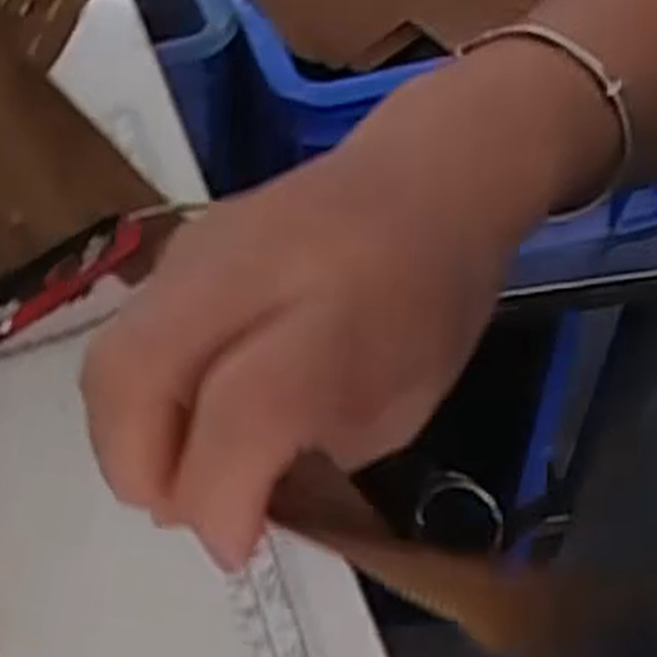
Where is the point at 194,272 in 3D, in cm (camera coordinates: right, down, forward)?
(-2.7, -1.1, 22.3)

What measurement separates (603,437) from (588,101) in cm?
66.4

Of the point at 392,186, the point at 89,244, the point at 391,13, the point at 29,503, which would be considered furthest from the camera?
the point at 391,13

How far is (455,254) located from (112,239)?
17.1 centimetres

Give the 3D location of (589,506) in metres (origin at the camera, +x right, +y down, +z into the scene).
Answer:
(0.223, 0.152, 0.991)

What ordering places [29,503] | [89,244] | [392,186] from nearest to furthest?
[392,186]
[29,503]
[89,244]

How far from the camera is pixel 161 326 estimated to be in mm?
215

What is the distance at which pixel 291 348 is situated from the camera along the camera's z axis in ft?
0.693

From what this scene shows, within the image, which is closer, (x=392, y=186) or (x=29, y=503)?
(x=392, y=186)

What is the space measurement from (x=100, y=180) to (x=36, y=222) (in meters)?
0.033

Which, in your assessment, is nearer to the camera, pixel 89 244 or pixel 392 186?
pixel 392 186

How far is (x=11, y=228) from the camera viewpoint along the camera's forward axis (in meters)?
0.408

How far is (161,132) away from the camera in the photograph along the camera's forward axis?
0.459m

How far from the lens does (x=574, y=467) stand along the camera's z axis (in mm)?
967

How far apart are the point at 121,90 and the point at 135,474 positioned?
28.4 centimetres

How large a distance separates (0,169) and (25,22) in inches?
4.24

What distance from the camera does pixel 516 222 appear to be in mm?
297

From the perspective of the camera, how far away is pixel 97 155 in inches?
17.16

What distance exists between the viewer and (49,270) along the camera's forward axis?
399 mm

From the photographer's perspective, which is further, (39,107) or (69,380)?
(39,107)

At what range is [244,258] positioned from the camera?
225 mm

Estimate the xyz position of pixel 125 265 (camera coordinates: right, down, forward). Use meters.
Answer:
(-0.076, -0.024, 0.410)

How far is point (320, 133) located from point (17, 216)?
0.765 ft
